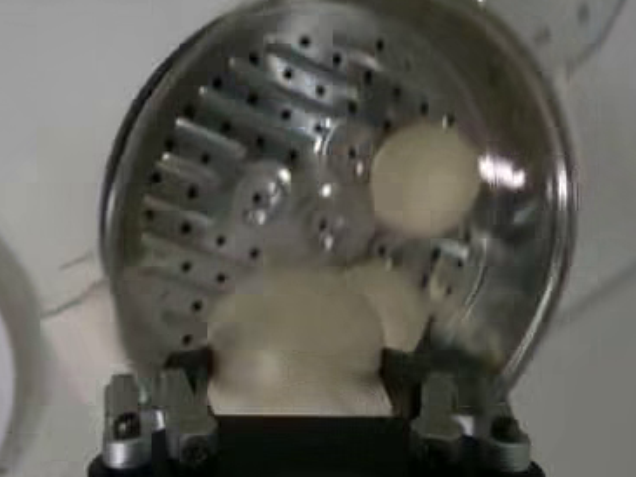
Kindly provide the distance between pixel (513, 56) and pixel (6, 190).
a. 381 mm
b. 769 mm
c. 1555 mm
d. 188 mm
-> a.
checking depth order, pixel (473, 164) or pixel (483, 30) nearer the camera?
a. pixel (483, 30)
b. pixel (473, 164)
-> a.
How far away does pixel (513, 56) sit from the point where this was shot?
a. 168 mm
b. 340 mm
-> b.
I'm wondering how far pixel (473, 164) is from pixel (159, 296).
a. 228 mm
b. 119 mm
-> a.
